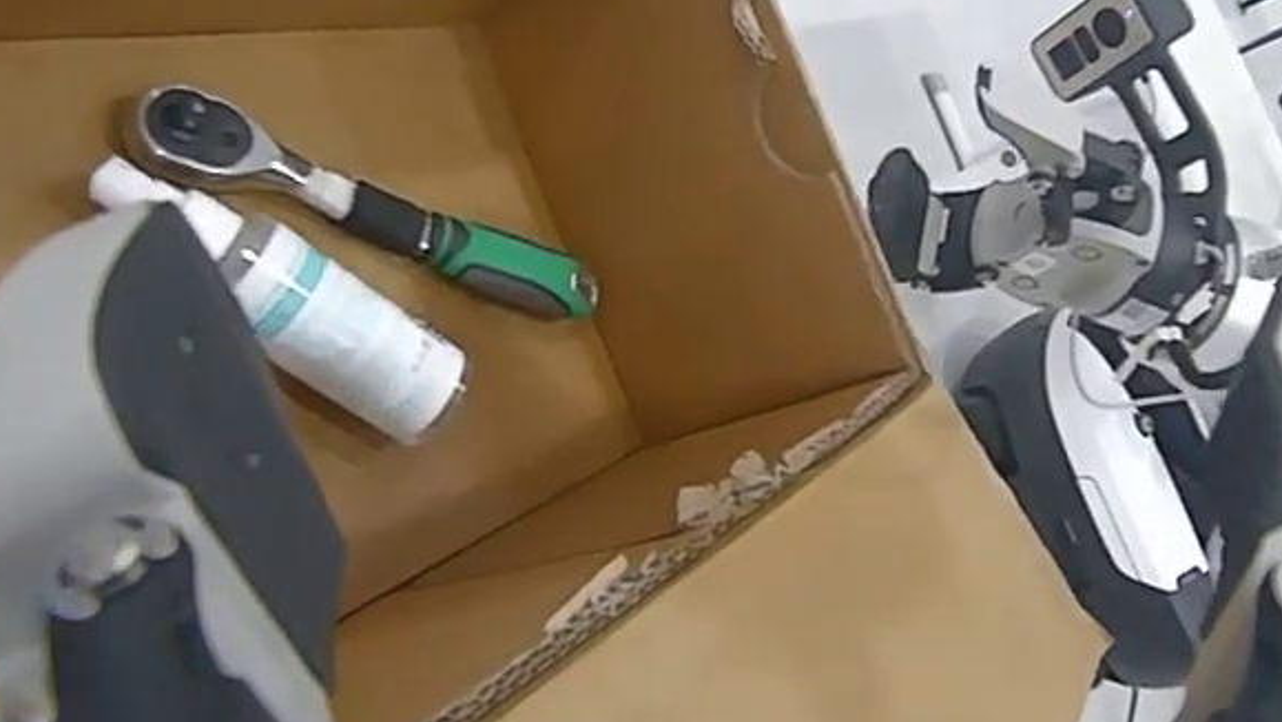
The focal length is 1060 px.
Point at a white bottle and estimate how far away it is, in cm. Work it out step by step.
Location: (335, 328)
Endpoints: (98, 168), (445, 413)
Span in the image = √((445 - 98)² + (413 - 168)²) = 425 px
Physical span ≈ 14.0 cm
Distance from the camera = focal length · physical span / span in the image = 1060 · 14.0 / 425 = 34.9 cm
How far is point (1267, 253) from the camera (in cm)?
44.0
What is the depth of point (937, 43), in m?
2.75
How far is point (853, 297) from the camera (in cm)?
40.5
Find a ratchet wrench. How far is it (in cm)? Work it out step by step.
Location: (357, 200)
Endpoints: (121, 112), (596, 290)
Span in the image = √((596 - 121)² + (290 - 112)²) = 507 px
Physical span ≈ 20.4 cm
Distance from the camera = focal length · physical span / span in the image = 1060 · 20.4 / 507 = 42.7 cm
